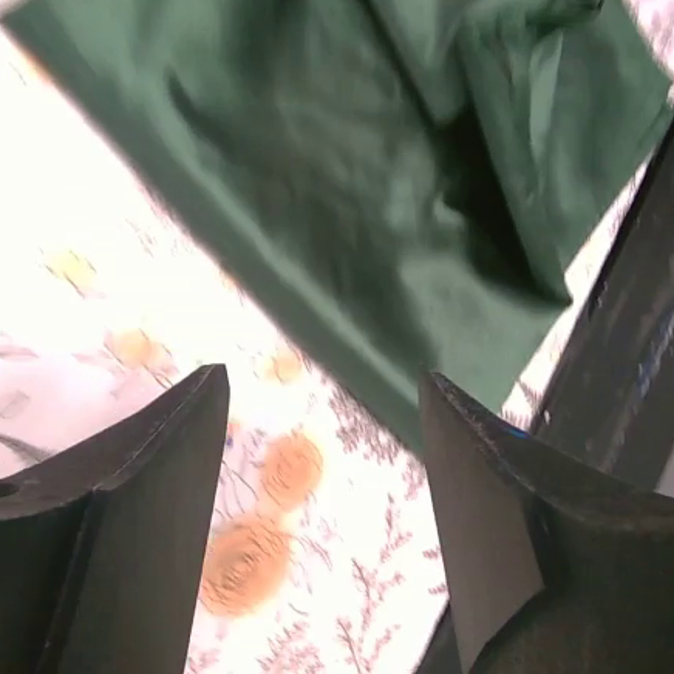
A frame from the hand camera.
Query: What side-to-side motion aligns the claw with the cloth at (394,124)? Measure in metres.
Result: 0.029 m to the right
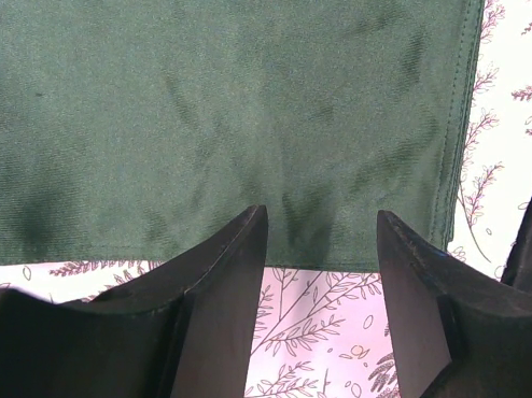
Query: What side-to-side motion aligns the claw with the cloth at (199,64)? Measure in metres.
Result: 0.051 m to the left
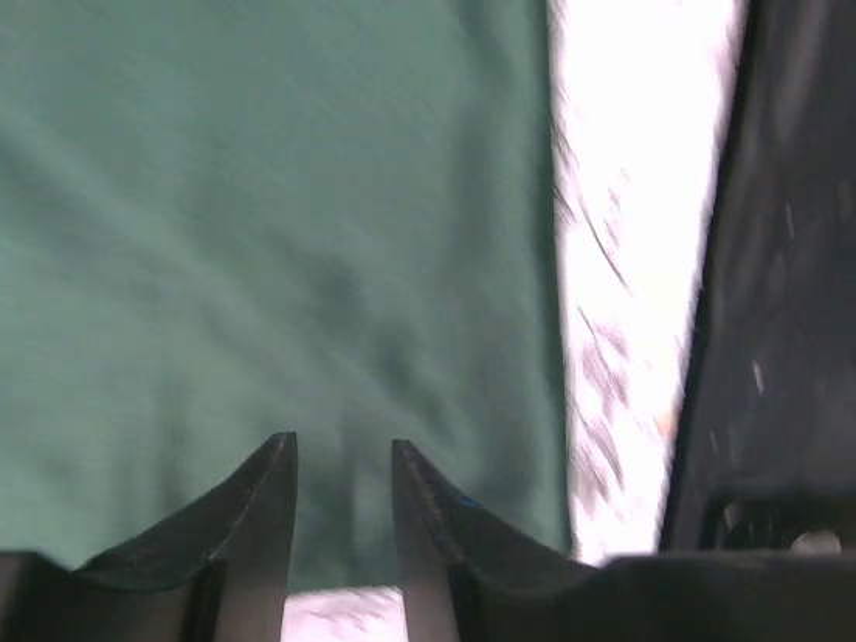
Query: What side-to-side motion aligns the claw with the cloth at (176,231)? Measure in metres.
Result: 0.047 m to the left
